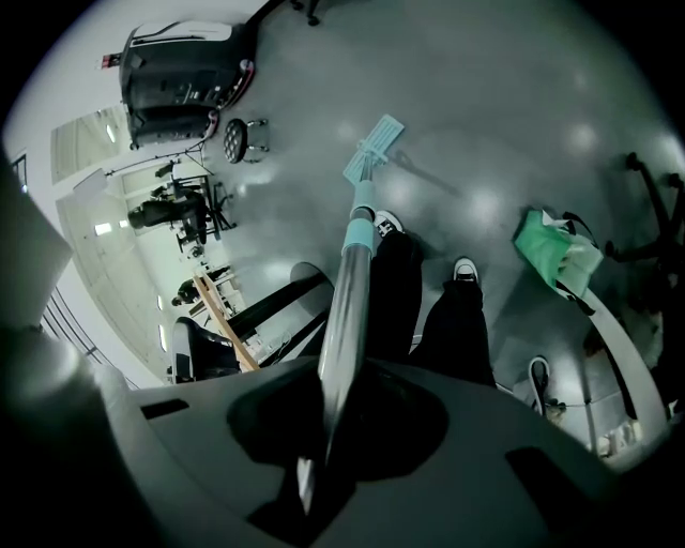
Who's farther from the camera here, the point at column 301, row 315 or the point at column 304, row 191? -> I'd go with the point at column 301, row 315.
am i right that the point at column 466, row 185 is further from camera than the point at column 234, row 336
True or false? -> False
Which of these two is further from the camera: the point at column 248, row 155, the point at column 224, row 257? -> I think the point at column 224, row 257.
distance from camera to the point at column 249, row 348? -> 4820 mm or so.
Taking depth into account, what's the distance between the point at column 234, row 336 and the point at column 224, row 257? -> Roughly 2882 mm.
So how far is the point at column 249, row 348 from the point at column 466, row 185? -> approx 6361 mm
